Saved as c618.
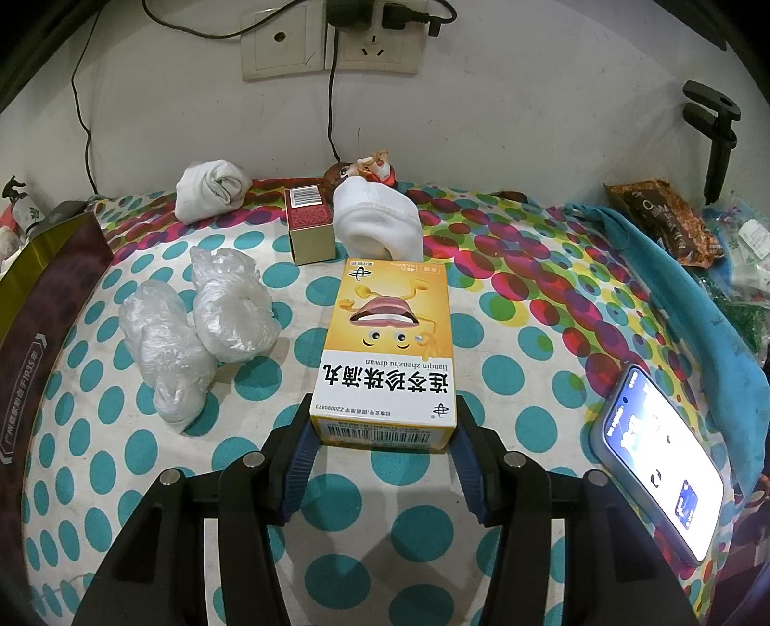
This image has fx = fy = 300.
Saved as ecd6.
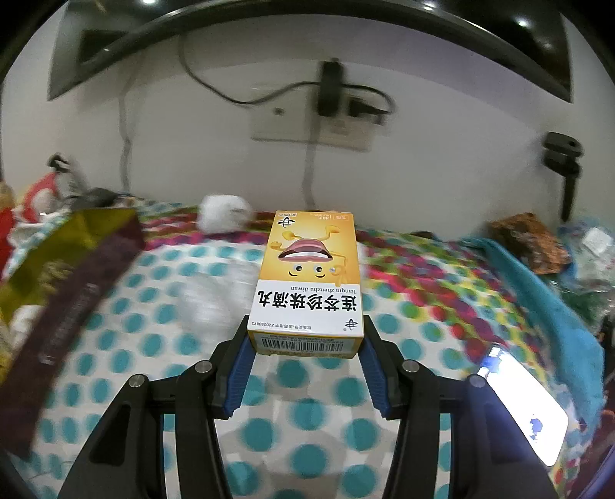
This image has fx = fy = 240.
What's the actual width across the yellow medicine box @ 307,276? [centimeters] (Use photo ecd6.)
4.8 cm

